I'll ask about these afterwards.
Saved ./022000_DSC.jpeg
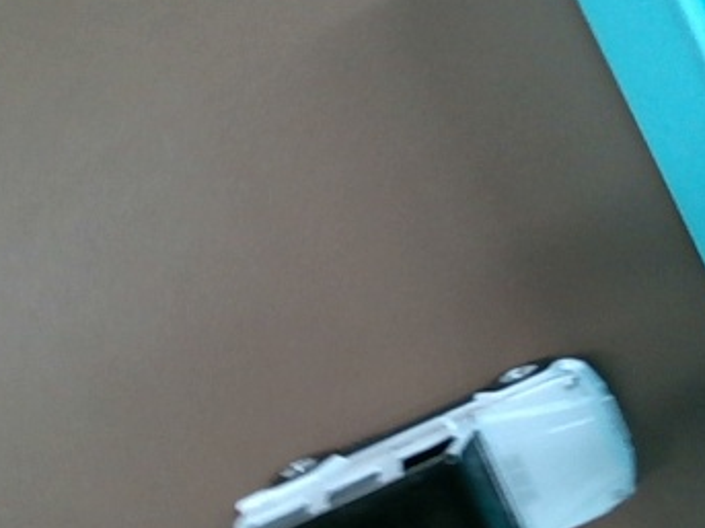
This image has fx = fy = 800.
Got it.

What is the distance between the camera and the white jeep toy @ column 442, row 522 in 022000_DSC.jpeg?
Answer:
~8.7 inches.
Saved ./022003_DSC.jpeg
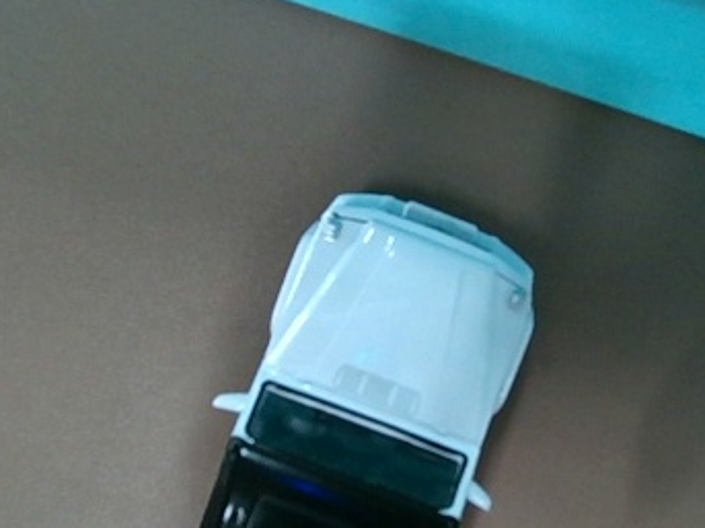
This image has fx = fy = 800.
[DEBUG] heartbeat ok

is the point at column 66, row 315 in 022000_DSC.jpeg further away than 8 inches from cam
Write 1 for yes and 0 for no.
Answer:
1
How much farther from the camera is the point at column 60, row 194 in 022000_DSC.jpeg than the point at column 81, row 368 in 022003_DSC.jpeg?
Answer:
3.2 inches.
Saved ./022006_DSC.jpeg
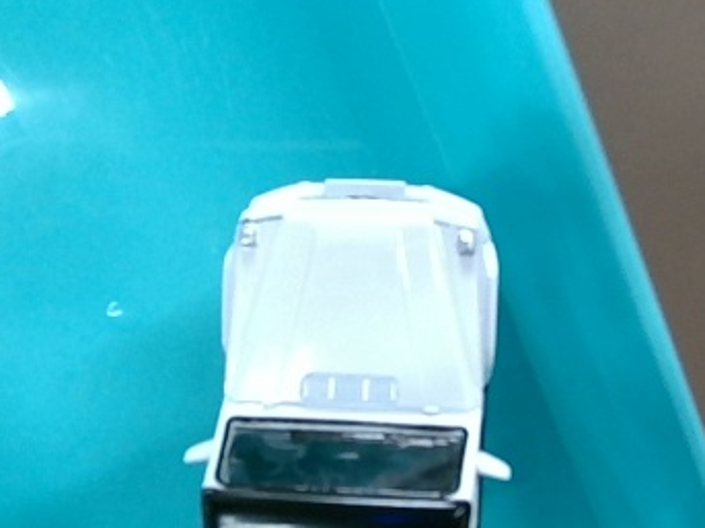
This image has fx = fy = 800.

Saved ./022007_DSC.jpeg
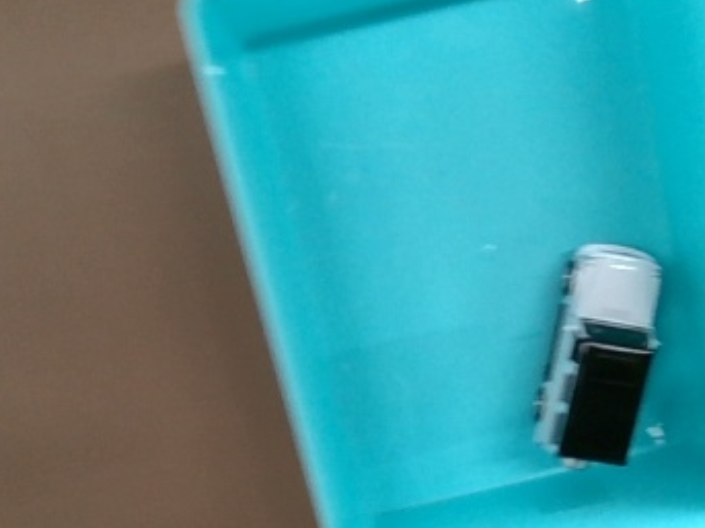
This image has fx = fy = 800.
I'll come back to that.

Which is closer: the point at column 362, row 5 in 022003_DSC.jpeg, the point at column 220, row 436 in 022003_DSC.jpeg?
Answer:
The point at column 362, row 5 in 022003_DSC.jpeg.
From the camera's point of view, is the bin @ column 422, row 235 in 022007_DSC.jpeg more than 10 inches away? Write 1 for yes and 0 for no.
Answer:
1
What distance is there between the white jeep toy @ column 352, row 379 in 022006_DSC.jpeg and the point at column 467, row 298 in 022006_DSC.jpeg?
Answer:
~1.1 inches.
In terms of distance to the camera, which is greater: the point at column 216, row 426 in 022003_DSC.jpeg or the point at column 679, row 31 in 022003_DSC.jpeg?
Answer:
The point at column 216, row 426 in 022003_DSC.jpeg.
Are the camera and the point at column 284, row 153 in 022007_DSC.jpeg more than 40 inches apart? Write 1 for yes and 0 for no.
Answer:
0
